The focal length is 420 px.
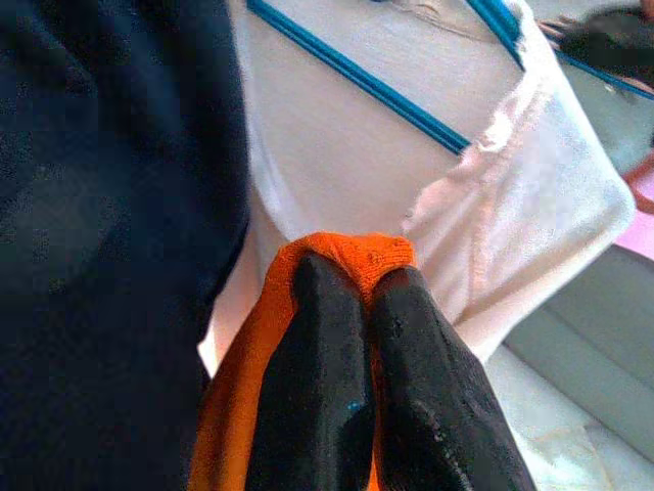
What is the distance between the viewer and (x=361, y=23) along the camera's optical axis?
9.60 inches

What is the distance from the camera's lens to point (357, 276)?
0.083 m

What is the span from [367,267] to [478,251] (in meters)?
0.179

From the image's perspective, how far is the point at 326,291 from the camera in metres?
0.074

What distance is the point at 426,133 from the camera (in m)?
0.246

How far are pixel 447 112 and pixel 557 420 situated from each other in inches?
35.42

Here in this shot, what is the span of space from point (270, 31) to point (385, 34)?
0.075 metres

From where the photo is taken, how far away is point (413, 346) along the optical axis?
6.4cm

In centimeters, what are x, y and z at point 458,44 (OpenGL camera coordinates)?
(7.1, 11.2, -22.9)

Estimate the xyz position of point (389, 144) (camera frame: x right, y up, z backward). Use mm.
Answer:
(37, 63, -258)

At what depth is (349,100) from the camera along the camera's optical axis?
0.260 metres

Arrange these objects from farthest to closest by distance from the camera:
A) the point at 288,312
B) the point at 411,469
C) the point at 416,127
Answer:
the point at 416,127 > the point at 288,312 > the point at 411,469

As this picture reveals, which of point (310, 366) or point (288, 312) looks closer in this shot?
point (310, 366)

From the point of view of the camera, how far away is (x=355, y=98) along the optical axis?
0.846 ft

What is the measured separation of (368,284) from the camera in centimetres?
8.3

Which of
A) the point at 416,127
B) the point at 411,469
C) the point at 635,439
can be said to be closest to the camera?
the point at 411,469

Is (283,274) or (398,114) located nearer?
(283,274)

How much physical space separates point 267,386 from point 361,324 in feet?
0.060

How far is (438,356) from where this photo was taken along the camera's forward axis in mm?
63

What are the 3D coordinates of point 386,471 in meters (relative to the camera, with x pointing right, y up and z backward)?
(0.009, -0.035, -0.063)

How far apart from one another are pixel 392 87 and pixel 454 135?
0.153ft

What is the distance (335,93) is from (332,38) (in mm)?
32

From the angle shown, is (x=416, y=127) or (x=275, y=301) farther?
(x=416, y=127)
